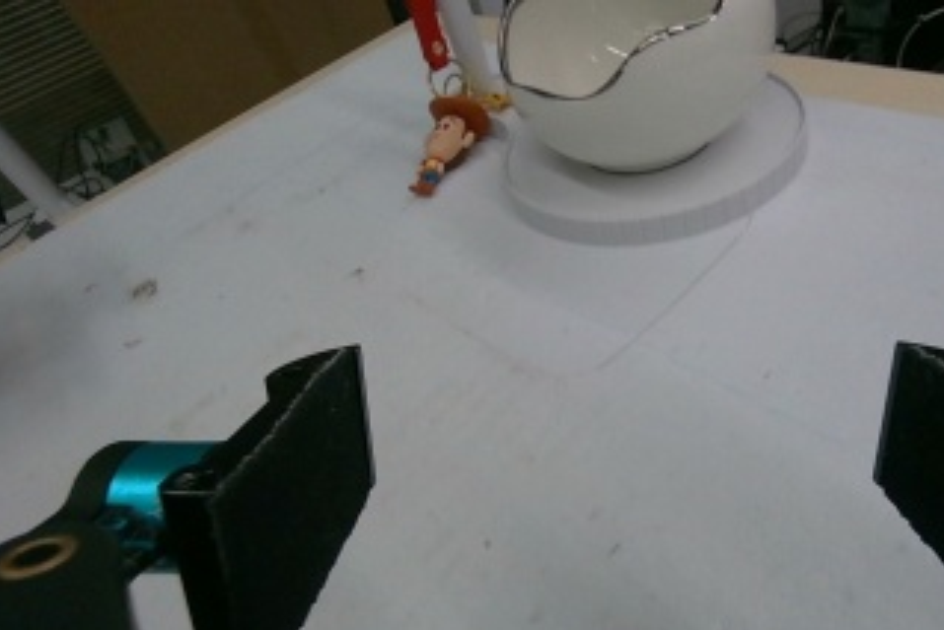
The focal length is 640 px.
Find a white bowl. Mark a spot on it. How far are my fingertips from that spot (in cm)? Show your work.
Where the fingertips would meet: at (606, 403), depth ≈ 11.2 cm
White bowl: at (631, 72), depth ≈ 26.3 cm
Forward = object depth - fingertip depth = 26.3 - 11.2 = 15.1 cm
Right of the fingertips ≈ 2.3 cm
Down from the fingertips ≈ -12.5 cm
Distance = √(forward² + right² + down²) = √(15.1² + 2.3² + (-12.5)²) = 19.7 cm
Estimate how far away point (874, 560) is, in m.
0.19
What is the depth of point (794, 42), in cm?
174.2
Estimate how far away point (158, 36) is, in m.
1.57
